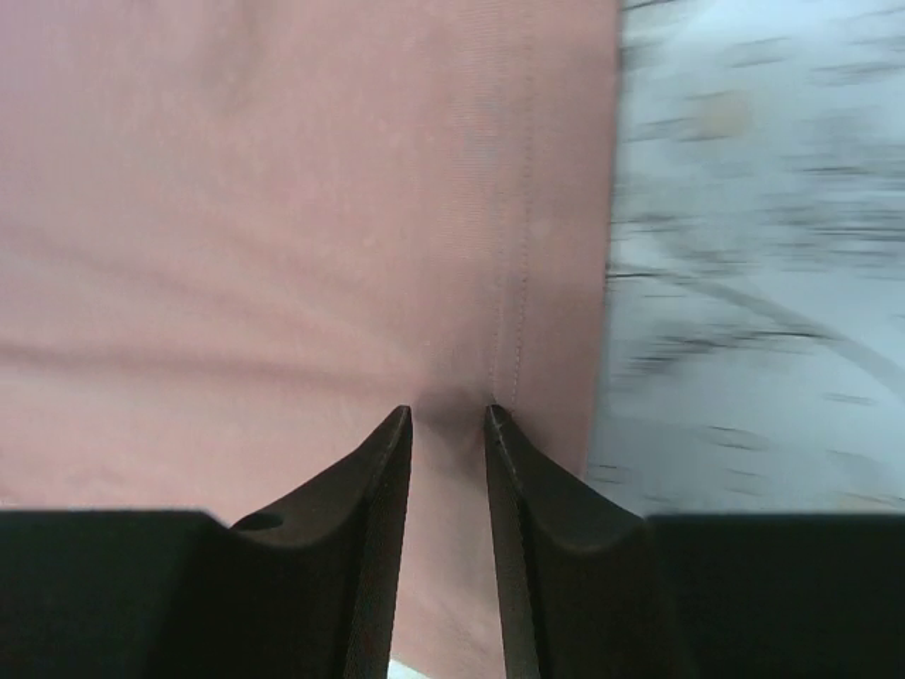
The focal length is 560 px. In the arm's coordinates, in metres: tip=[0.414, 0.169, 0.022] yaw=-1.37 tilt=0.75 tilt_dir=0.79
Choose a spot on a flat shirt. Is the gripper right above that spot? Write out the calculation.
Flat shirt: at (283, 212)
Going straight down, the gripper lands at: (463, 405)
Error right in the picture ≈ -0.061 m
Error up in the picture ≈ 0.052 m
Picture right, in the arm's axes = (cos(yaw), sin(yaw)) = (cos(-1.37), sin(-1.37)) = (0.199, -0.980)
Picture up, in the arm's axes = (-sin(yaw), cos(yaw)) = (0.980, 0.199)
Move = error right × picture right + error up × picture up = -0.061 × (0.199, -0.980) + 0.052 × (0.980, 0.199) = (0.039, 0.070) m
New position = tip + move = (0.414, 0.169) + (0.039, 0.070) = (0.453, 0.239) m
Distance to move = √(0.039² + 0.070²) = 0.080 m
Lined up (within 0.02 m)? 0.080 ≥ 0.02, so no
